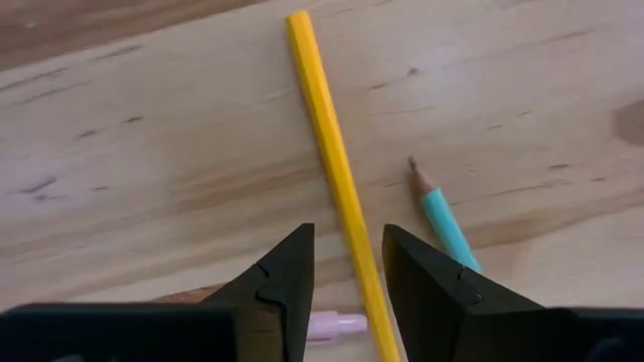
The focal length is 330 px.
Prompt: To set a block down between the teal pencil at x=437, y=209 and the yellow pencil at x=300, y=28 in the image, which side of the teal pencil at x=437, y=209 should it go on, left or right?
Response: left

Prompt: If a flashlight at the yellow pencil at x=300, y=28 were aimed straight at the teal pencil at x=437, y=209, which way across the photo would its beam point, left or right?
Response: right

